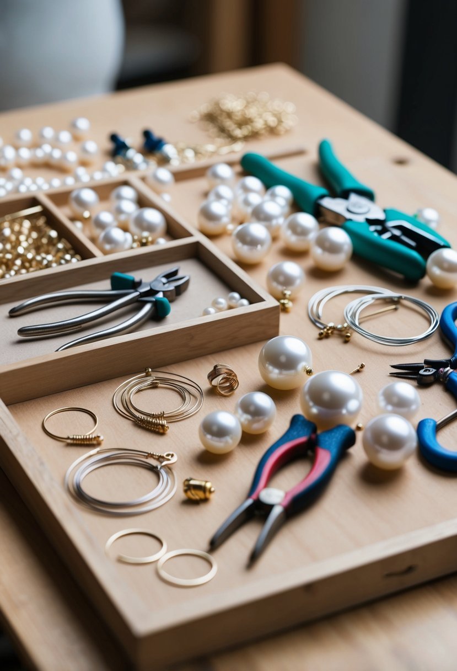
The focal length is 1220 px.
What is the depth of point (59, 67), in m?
1.319
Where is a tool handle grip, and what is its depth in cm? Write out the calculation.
Pixel: (286, 179)
Opposite edges: (242, 157), (317, 201)
Span in pixels = √((317 - 242)² + (201 - 157)²) = 87 px
Actual span ≈ 6.5 cm
Depth = focal length · actual span / span in pixels = 1220 · 6.5 / 87 = 91.1 cm
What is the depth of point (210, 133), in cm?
105.5
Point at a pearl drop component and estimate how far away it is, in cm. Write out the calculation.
Pixel: (331, 398)
Opposite edges: (300, 404), (363, 393)
Span in pixels = √((363 - 300)² + (404 - 393)²) = 64 px
Actual span ≈ 3.5 cm
Depth = focal length · actual span / span in pixels = 1220 · 3.5 / 64 = 66.7 cm
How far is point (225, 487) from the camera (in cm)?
66.3
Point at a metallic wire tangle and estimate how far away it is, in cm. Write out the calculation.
Pixel: (122, 459)
Opposite edges: (64, 480), (174, 480)
Span in pixels = 174 - 64 = 110 px
Actual span ≈ 6.0 cm
Depth = focal length · actual span / span in pixels = 1220 · 6.0 / 110 = 66.5 cm
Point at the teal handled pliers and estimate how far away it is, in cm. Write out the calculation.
Pixel: (356, 214)
Opposite edges: (245, 154), (428, 256)
Span in pixels = √((428 - 245)² + (256 - 154)²) = 210 px
Actual span ≈ 14.8 cm
Depth = focal length · actual span / span in pixels = 1220 · 14.8 / 210 = 86.0 cm
